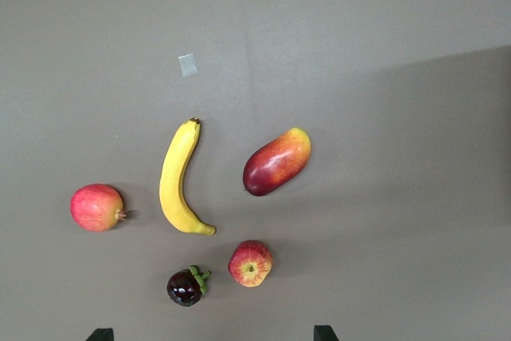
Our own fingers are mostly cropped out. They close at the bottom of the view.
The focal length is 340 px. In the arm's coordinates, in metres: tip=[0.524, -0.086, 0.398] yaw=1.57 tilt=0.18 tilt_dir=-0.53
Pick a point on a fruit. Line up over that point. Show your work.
Fruit: at (280, 159)
Going straight down, the gripper lands at: (252, 189)
Gap right in the picture ≈ 0.041 m
Gap up in the picture ≈ 0.046 m
Picture right, in the arm's axes = (cos(yaw), sin(yaw)) = (cos(1.57), sin(1.57)) = (0.001, 1.000)
Picture up, in the arm's axes = (-sin(yaw), cos(yaw)) = (-1.000, 0.001)
Move = gap right × picture right + gap up × picture up = 0.041 × (0.001, 1.000) + 0.046 × (-1.000, 0.001) = (-0.046, 0.041) m
Goal = tip + move = (0.524, -0.086) + (-0.046, 0.041) = (0.478, -0.045) m
Length of the move = √((-0.046)² + 0.041²) = 0.062 m
Lined up before moving (within 0.02 m)? 0.062 ≥ 0.02, so no
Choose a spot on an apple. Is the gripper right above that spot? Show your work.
Apple: at (249, 266)
Going straight down, the gripper lands at: (252, 189)
Gap right in the picture ≈ -0.006 m
Gap up in the picture ≈ -0.120 m
Picture right, in the arm's axes = (cos(yaw), sin(yaw)) = (cos(1.57), sin(1.57)) = (0.001, 1.000)
Picture up, in the arm's axes = (-sin(yaw), cos(yaw)) = (-1.000, 0.001)
Move = gap right × picture right + gap up × picture up = -0.006 × (0.001, 1.000) + (-0.120) × (-1.000, 0.001) = (0.120, -0.006) m
Goal = tip + move = (0.524, -0.086) + (0.120, -0.006) = (0.644, -0.092) m
Length of the move = √(0.120² + (-0.006)²) = 0.120 m
Lined up (within 0.02 m)? 0.120 ≥ 0.02, so no
